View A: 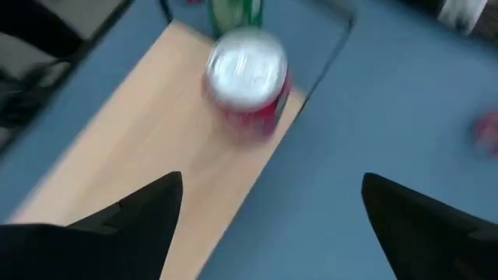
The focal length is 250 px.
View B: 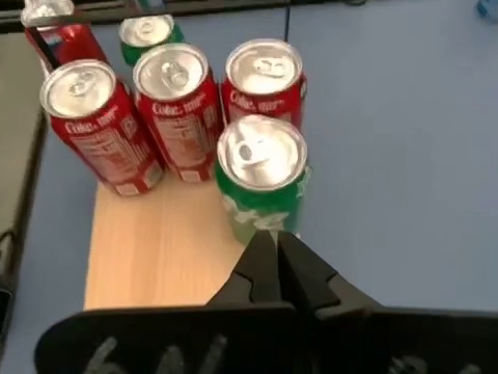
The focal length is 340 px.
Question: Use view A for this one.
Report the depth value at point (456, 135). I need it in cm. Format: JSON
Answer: {"answer_cm": 33.4}

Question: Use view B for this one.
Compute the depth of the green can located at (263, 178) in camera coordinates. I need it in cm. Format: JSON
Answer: {"answer_cm": 20.0}

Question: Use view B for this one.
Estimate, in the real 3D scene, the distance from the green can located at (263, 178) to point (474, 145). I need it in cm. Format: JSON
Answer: {"answer_cm": 32.9}

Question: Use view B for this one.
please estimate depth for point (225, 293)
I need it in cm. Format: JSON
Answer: {"answer_cm": 6.5}

